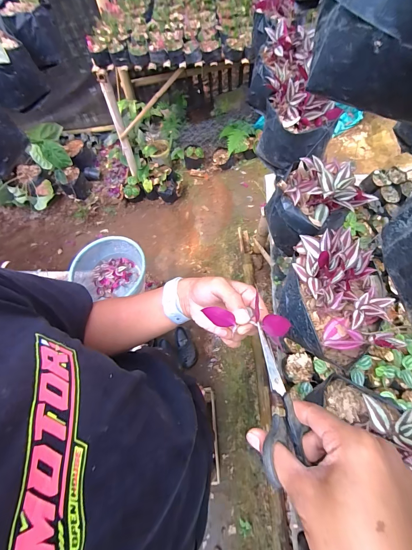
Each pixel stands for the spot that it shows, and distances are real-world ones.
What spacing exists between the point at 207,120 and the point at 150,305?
226.3cm

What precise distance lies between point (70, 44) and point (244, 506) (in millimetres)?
3210

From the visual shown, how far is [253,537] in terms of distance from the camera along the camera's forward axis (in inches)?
58.74

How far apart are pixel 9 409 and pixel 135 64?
1.756 metres

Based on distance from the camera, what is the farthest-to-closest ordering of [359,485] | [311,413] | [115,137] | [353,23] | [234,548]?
[115,137]
[234,548]
[311,413]
[359,485]
[353,23]

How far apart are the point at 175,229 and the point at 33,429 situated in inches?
81.57

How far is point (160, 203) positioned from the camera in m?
2.305

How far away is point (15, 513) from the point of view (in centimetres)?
18.4

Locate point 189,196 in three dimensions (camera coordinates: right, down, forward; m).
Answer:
(-0.135, -0.690, 2.213)

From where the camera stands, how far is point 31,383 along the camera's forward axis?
0.225m

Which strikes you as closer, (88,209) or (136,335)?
(136,335)

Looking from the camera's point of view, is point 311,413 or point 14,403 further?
point 311,413

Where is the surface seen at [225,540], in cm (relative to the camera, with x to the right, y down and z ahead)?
(10.3, 130.4, 155.8)

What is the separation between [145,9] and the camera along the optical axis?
4.656ft

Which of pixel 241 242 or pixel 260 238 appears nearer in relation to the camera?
pixel 260 238

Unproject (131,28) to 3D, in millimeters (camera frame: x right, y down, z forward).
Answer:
(-422, -1403, 1359)

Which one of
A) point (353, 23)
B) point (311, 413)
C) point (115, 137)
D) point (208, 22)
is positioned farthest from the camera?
point (115, 137)

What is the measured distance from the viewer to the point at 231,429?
1719 millimetres

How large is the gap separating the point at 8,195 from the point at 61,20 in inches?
53.24

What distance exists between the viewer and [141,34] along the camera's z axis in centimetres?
133.9

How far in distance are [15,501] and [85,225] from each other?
7.703 ft

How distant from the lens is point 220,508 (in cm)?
162.0

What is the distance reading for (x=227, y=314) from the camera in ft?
0.997
